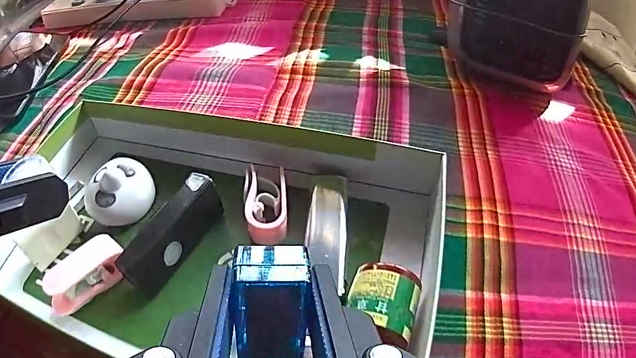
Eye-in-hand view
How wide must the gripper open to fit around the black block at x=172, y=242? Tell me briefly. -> 2.8 cm, roughly.
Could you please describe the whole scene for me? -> An open box with a green interior holds an assortment of small items, including pink clips, a rounded white object and a black oblong one. The box rests on a brightly coloured checked cloth with patches of sunlight on it. A gripper reaches in from the bottom of the view, with a shiny blue object between its jaws.
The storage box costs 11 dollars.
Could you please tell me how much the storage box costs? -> 11 dollars
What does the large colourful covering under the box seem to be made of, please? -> Woven fabric
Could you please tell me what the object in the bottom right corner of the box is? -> It is a small cylindrical container with a green and yellow label and a red top.
